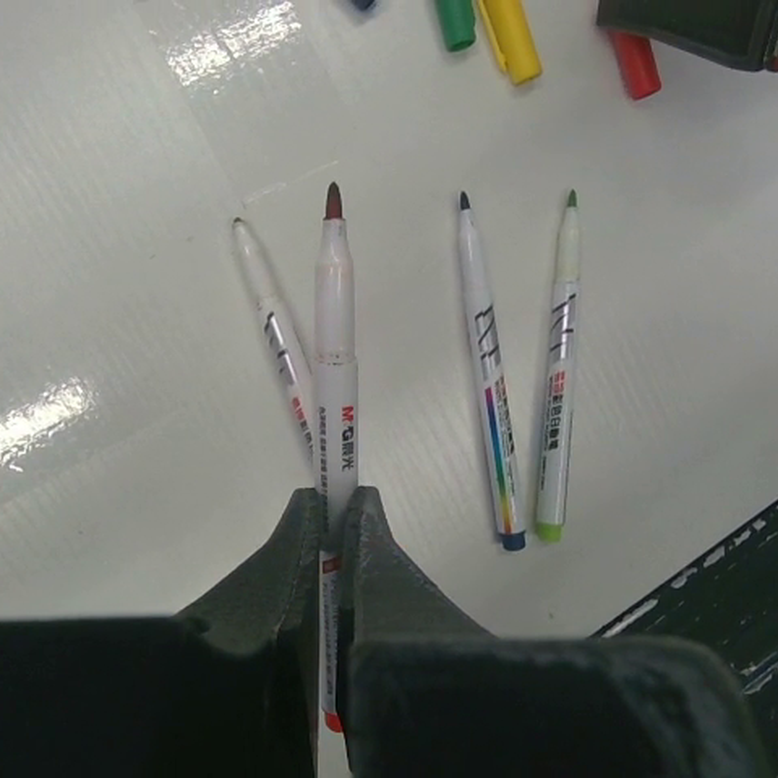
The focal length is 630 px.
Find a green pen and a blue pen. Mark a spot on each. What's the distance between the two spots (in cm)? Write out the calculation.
Green pen: pixel (556, 373), depth: about 24.0 cm
Blue pen: pixel (485, 376), depth: about 23.2 cm
Gap across the image: about 2.9 cm
Depth gap = 24.0 - 23.2 = 0.8 cm
Total distance = sqrt(gap across the image^2 + depth gap^2) = sqrt(2.9^2 + 0.8^2) = 3.0 cm
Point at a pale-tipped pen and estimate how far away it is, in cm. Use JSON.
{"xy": [273, 344], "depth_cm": 21.4}
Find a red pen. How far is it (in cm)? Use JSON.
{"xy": [336, 324], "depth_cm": 13.1}
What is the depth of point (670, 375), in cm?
26.1
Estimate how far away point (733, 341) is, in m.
0.267
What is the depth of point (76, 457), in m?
0.206
